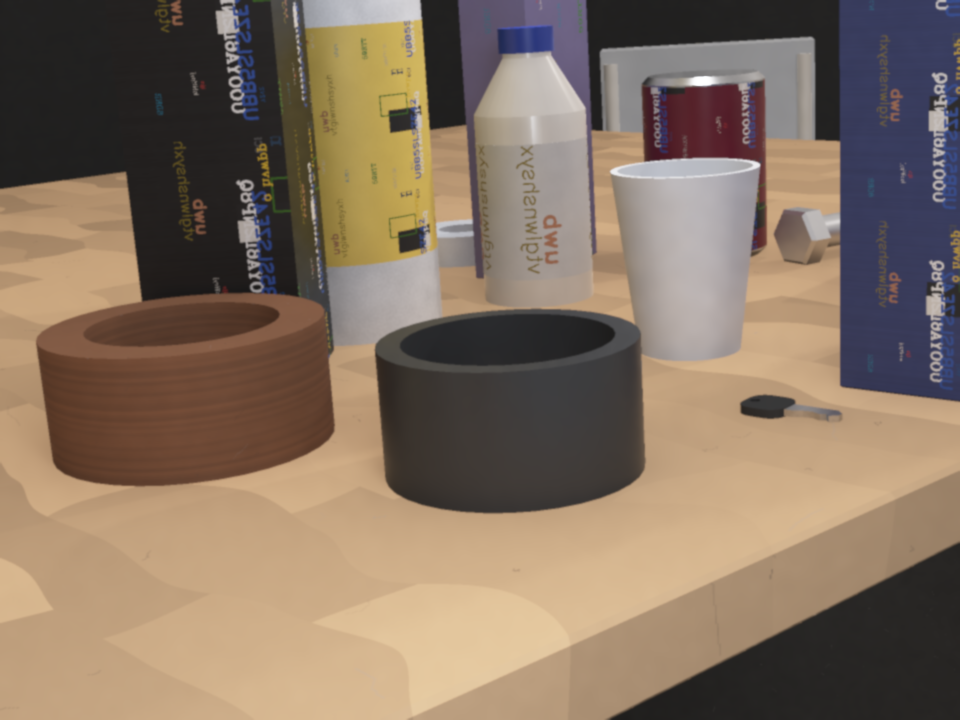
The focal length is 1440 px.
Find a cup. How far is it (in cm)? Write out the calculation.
Pixel: (687, 252)
Opposite edges: (624, 259), (749, 259)
Apparent size = 749 - 624 = 125 px
True size: about 5.5 cm
Depth = focal length * true size / apparent size = 1440 * 5.5 / 125 = 63.4 cm
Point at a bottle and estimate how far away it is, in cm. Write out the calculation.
Pixel: (533, 178)
Opposite edges: (477, 169), (587, 164)
Apparent size = sqrt((587 - 477)^2 + (169 - 164)^2) = 110 px
True size: about 5.9 cm
Depth = focal length * true size / apparent size = 1440 * 5.9 / 110 = 77.2 cm
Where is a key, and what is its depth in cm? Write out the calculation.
Pixel: (784, 409)
Opposite edges: (740, 405), (837, 410)
Apparent size = sqrt((837 - 740)^2 + (410 - 405)^2) = 97 px
True size: about 3.7 cm
Depth = focal length * true size / apparent size = 1440 * 3.7 / 97 = 54.9 cm
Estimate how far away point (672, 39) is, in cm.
432.4
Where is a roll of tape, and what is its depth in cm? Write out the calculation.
Pixel: (511, 410)
Opposite edges: (380, 416), (642, 405)
Apparent size = sqrt((642 - 380)^2 + (416 - 405)^2) = 262 px
True size: about 9.0 cm
Depth = focal length * true size / apparent size = 1440 * 9.0 / 262 = 49.5 cm
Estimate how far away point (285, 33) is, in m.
0.623
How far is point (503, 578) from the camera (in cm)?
42.3
